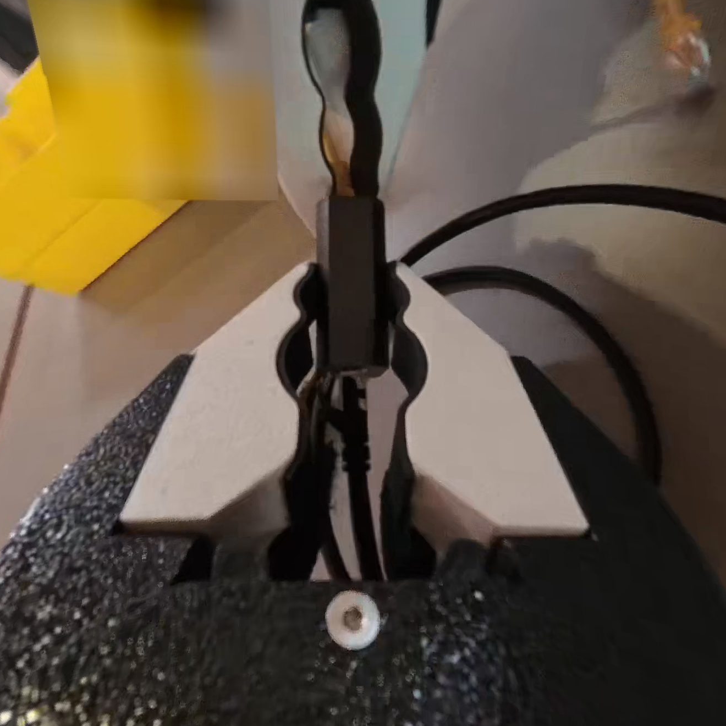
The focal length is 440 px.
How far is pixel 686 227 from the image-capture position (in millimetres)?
160

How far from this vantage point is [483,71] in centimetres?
23.1

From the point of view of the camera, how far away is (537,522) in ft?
0.220

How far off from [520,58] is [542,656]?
0.266 meters

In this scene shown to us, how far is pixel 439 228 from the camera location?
21.0 cm

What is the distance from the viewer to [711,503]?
139 mm

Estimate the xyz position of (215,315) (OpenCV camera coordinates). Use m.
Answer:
(-0.098, -0.034, 0.288)

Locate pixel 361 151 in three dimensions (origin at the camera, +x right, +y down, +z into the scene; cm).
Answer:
(-0.1, -7.6, 14.8)

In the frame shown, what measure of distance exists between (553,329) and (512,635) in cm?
14.3

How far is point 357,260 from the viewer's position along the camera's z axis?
0.124m

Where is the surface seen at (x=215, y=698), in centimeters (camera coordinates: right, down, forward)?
(-1.5, 3.2, 4.8)

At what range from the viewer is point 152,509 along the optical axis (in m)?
0.066

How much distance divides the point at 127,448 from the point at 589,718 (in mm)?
69

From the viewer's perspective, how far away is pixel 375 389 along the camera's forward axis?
0.209m

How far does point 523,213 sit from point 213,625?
0.194m

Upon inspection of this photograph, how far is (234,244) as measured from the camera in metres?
0.303
